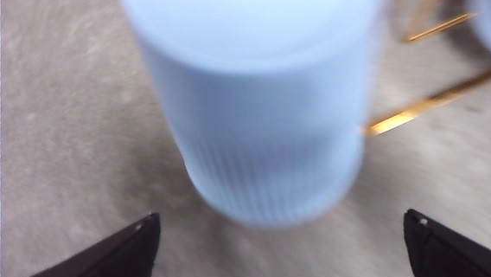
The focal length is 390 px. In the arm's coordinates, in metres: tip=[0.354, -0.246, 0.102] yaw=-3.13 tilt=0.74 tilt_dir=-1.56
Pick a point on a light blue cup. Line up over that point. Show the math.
Light blue cup: at (256, 29)
Spot straight below the gripper: (284, 254)
Offset right in the picture ~ -0.005 m
Offset up in the picture ~ 0.029 m
Picture right, in the arm's axes = (cos(yaw), sin(yaw)) = (cos(-3.13), sin(-3.13)) = (-1.000, -0.012)
Picture up, in the arm's axes = (-sin(yaw), cos(yaw)) = (0.012, -1.000)
Move = offset right * picture right + offset up * picture up = -0.005 * (-1.000, -0.012) + 0.029 * (0.012, -1.000) = (0.005, -0.029) m
Target = tip + move = (0.354, -0.246) + (0.005, -0.029) = (0.359, -0.275) m
Length of the move = sqrt(0.005**2 + (-0.029)**2) = 0.029 m
Lined up before moving (within 0.02 m)? 0.029 >= 0.02, so no
